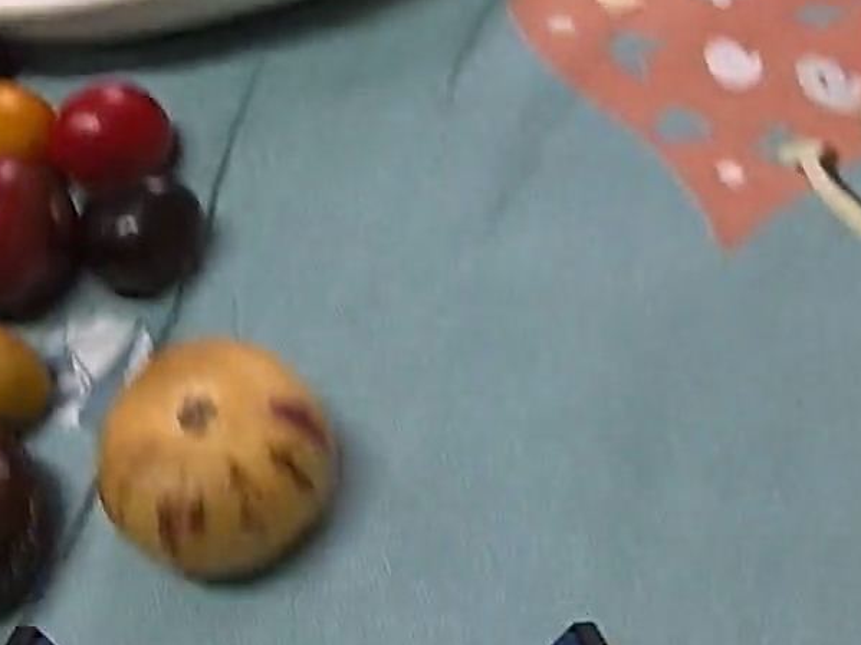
### which way should the tan-yellow round fruit seen at 214,446 move sideways to be horizontally centered in the image? one word please.
Right.

### Is the tan-yellow round fruit seen at 214,446 narrow enough to fit between fingers with a 30 millimeters opening? True or false?
False.

